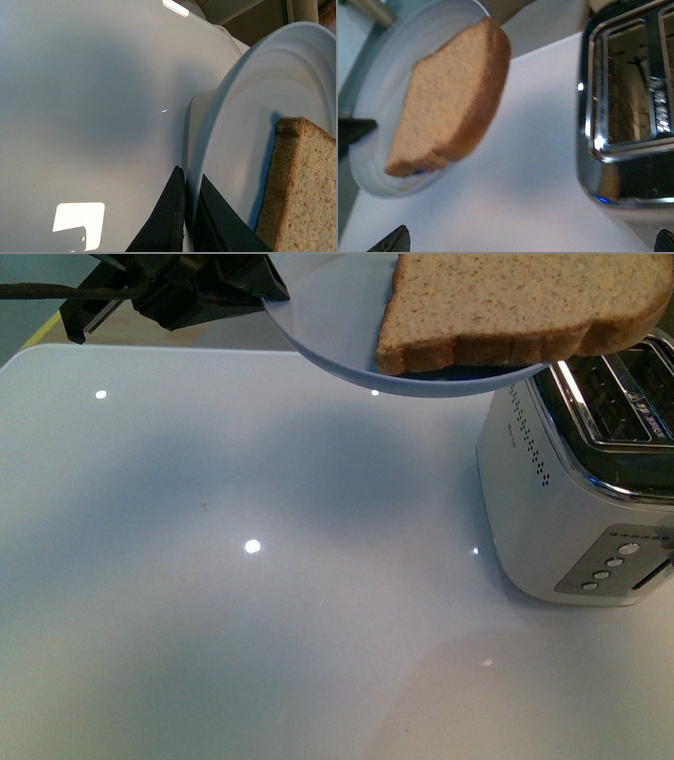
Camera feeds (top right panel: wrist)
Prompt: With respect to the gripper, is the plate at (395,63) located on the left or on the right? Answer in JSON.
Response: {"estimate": "left"}

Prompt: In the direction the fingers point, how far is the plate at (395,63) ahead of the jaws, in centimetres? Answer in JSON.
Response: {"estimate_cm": 26.4}

